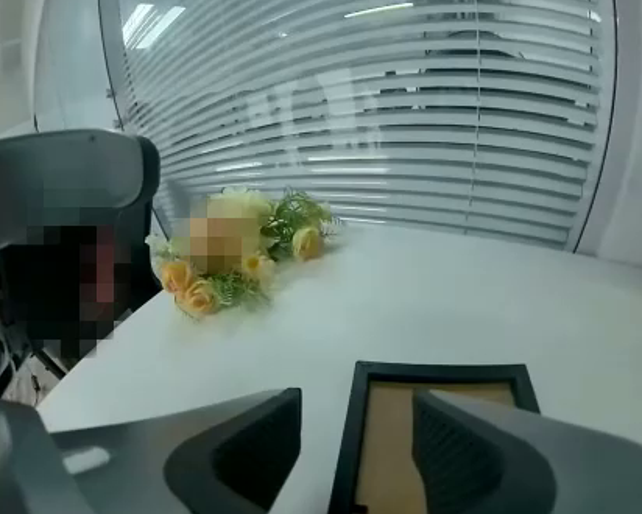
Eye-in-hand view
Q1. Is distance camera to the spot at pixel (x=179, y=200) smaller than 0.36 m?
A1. No.

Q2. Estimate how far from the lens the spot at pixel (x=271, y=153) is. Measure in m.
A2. 0.432 m.

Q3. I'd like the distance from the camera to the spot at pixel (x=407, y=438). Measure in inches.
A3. 4.3 in.

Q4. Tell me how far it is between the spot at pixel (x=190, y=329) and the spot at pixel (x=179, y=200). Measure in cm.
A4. 60.6 cm.

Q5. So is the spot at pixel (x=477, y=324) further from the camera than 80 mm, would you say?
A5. Yes.

